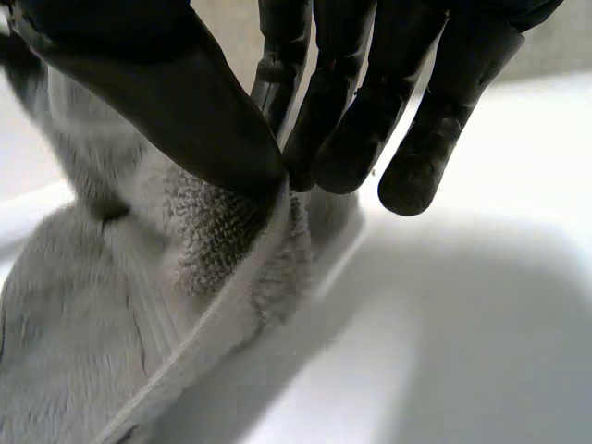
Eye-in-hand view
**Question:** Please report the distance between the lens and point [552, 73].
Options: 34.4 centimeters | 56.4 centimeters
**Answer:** 56.4 centimeters

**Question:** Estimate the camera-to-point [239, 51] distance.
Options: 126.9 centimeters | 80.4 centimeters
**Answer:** 80.4 centimeters

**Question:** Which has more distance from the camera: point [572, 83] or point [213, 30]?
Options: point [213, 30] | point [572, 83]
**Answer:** point [213, 30]

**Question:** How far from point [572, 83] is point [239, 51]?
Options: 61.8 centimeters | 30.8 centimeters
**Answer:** 61.8 centimeters

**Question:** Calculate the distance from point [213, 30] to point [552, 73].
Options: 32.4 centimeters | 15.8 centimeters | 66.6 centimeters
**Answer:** 66.6 centimeters

